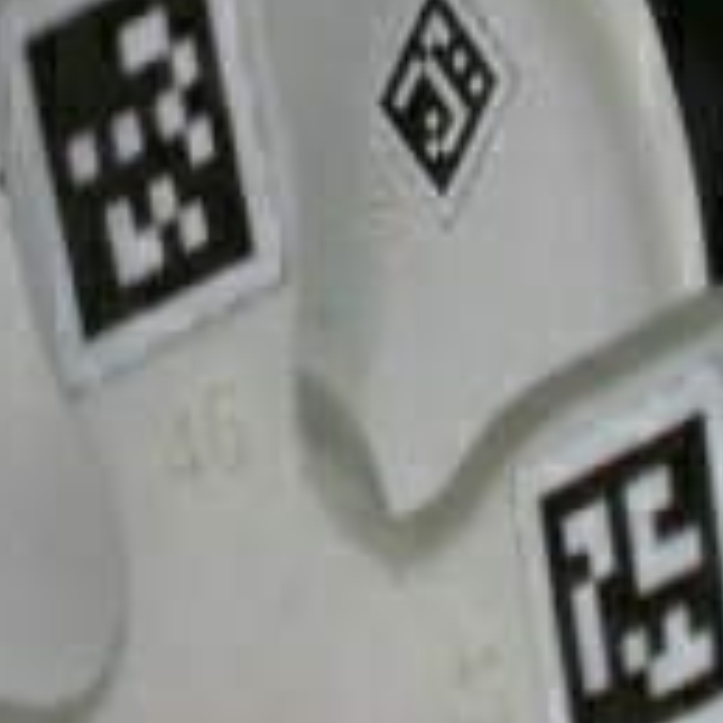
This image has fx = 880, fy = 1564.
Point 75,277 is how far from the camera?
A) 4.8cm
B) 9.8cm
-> B
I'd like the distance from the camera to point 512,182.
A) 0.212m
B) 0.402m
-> A
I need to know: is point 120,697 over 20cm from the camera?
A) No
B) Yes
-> A
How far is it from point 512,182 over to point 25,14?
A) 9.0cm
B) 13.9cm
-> B
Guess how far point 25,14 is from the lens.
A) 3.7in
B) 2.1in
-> A
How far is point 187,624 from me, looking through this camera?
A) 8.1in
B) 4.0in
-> B
